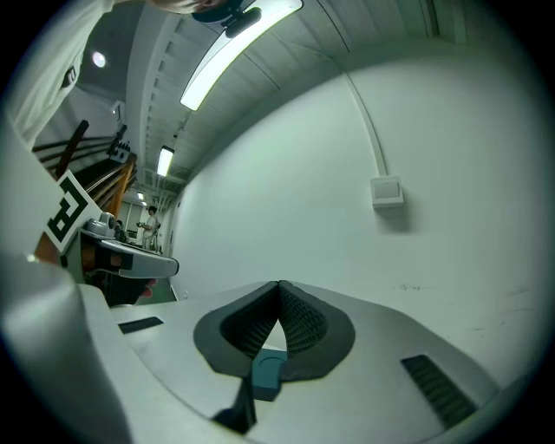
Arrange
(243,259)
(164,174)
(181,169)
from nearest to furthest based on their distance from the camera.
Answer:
(243,259), (164,174), (181,169)

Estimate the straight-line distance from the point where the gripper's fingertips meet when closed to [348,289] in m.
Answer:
0.370

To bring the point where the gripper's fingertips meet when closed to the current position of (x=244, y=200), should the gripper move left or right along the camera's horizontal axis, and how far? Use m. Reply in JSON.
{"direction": "left", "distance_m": 0.208}

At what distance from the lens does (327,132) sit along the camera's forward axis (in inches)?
20.79

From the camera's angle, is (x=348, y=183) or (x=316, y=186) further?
(x=316, y=186)

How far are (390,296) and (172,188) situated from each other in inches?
210.99

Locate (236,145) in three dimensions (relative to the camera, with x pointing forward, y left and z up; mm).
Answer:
(1190, 424, 750)

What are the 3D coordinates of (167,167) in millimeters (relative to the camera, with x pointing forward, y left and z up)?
(2091, 2233, 1046)

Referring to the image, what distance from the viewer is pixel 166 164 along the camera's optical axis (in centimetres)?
194.9

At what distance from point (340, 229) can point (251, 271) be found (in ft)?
1.539

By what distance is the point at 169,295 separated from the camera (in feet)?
6.196

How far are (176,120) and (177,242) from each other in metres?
2.148

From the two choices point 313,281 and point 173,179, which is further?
point 173,179

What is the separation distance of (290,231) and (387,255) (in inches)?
14.09

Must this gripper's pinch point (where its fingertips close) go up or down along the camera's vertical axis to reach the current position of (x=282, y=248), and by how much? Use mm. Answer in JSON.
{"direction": "down", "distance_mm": 70}

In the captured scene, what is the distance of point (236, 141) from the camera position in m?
1.223

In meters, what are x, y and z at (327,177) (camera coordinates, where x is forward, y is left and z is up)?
(0.486, -0.193, 0.166)

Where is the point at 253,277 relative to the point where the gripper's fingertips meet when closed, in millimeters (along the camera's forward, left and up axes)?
(511, 116, -234)

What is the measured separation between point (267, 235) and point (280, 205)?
15.3cm

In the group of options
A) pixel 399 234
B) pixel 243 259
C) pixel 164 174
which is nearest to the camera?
pixel 399 234

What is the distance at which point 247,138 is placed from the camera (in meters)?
1.058

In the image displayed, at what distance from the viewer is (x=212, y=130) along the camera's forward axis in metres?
1.632

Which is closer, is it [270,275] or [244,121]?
[270,275]

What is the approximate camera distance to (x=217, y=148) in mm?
1677

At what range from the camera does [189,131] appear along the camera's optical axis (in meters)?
1.606

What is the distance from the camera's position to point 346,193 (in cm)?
42.5

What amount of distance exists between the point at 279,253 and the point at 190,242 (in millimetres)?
1507
